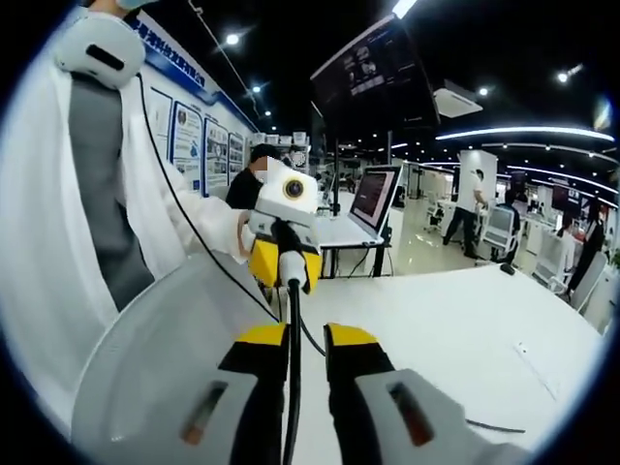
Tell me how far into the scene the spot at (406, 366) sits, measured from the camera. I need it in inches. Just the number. 12
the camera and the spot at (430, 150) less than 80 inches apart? no
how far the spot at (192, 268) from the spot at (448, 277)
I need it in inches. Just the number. 32
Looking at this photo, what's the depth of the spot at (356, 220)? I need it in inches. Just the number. 31
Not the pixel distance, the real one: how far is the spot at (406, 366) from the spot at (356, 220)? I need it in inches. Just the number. 23
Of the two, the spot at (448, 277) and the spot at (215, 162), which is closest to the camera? spot at (448, 277)
